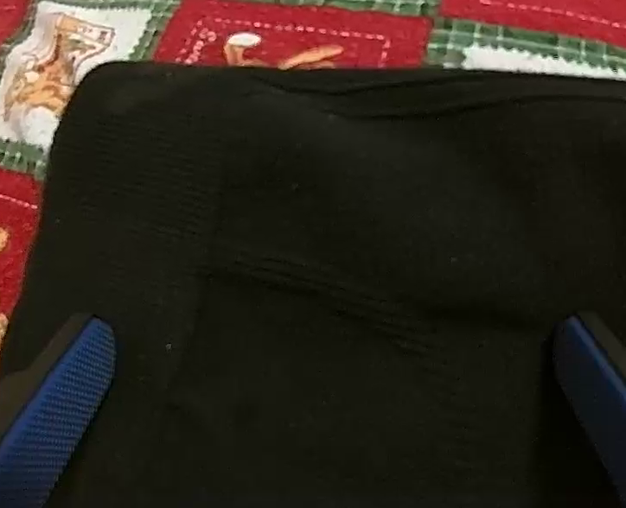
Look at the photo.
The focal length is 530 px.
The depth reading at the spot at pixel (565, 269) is ten centimetres.
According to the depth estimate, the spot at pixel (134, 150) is thirteen centimetres from the camera.
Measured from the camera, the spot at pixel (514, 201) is eleven centimetres away.
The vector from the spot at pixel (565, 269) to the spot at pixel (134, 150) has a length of eleven centimetres.
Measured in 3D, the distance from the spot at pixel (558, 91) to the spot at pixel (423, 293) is six centimetres.
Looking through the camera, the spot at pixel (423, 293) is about eleven centimetres away.
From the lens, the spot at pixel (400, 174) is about twelve centimetres away.
